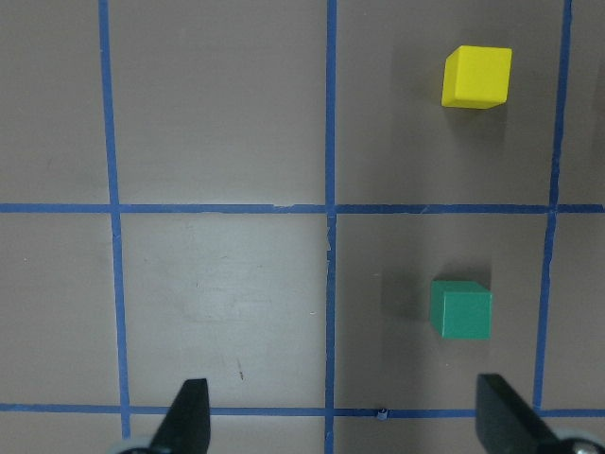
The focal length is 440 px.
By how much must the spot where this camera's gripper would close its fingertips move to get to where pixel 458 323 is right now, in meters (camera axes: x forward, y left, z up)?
(0.285, -0.142, -0.041)

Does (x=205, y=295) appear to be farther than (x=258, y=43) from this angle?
Yes

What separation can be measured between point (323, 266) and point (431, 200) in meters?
0.139

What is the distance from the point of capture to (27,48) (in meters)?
0.468

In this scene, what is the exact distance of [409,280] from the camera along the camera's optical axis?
1.618 ft

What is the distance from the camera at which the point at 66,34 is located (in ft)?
1.528

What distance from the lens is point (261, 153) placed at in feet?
1.569

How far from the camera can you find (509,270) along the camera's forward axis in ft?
1.605

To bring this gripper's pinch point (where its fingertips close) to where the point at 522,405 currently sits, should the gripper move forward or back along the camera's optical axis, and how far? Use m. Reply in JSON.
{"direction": "back", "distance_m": 0.038}

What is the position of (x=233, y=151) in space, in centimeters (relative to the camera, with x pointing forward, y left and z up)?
(47.9, 8.0, 8.1)

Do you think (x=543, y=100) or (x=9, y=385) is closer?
(x=543, y=100)

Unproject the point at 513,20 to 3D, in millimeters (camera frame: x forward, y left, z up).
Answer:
(455, -216, 215)

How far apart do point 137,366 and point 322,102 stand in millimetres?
370

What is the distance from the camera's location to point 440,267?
490 mm

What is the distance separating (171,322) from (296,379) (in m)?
0.160

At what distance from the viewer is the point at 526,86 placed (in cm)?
46.3

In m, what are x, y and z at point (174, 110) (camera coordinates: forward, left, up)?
(0.474, 0.143, 0.126)

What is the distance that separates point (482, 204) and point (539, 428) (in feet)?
1.312

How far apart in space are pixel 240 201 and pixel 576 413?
46.1 cm

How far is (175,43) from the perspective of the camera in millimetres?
465

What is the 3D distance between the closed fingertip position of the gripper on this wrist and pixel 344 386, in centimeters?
37.5

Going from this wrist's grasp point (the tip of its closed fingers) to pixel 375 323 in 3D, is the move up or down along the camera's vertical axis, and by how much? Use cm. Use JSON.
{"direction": "down", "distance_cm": 5.3}

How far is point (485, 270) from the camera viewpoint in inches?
19.28

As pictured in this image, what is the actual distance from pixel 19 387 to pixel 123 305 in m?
0.167
